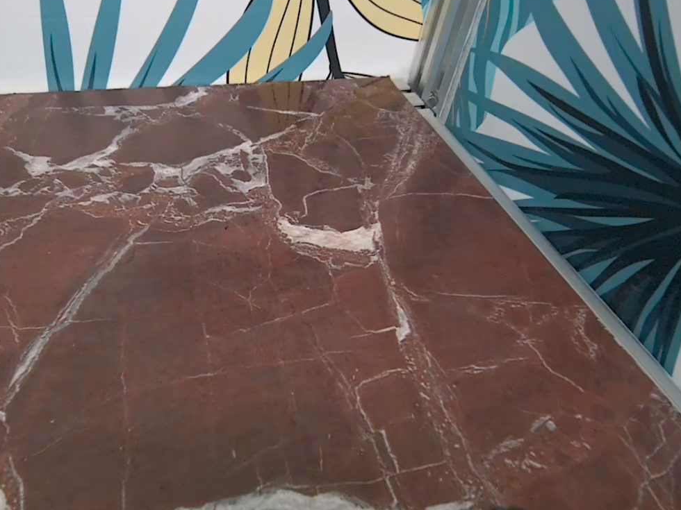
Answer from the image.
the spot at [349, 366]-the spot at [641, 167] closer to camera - the spot at [349, 366]
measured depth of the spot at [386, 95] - 43 cm
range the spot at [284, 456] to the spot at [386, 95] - 32 cm
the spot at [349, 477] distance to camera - 19 cm
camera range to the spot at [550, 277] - 30 cm
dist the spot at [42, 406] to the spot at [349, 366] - 14 cm
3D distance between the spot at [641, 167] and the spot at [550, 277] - 10 cm
